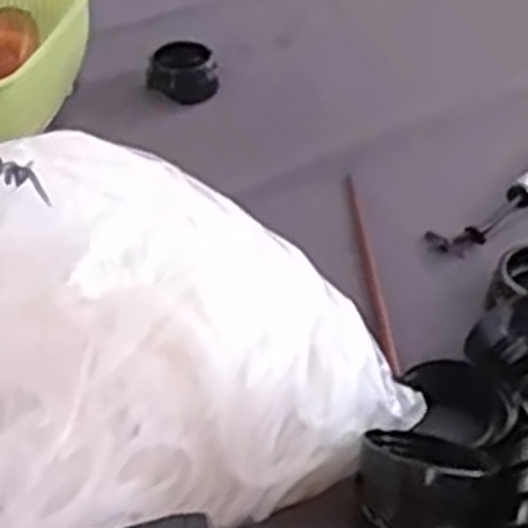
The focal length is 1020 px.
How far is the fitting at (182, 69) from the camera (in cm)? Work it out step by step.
Edge pixels: (145, 73), (218, 73)
True size: about 6.8 cm
Apparent size = 218 - 145 = 73 px
Depth = focal length * true size / apparent size = 1020 * 6.8 / 73 = 95.0 cm
